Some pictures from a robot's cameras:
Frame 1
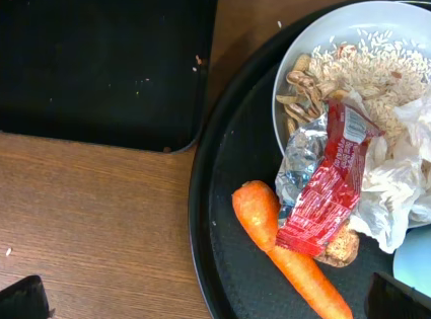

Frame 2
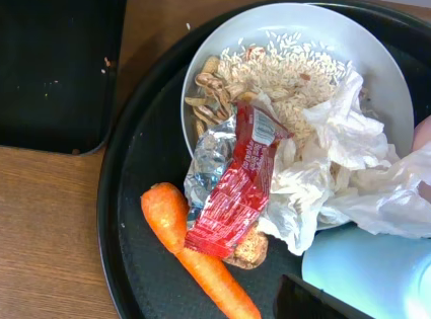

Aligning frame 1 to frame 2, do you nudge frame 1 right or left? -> Left
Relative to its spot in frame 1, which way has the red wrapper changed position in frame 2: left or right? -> Left
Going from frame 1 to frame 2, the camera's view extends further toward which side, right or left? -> Right
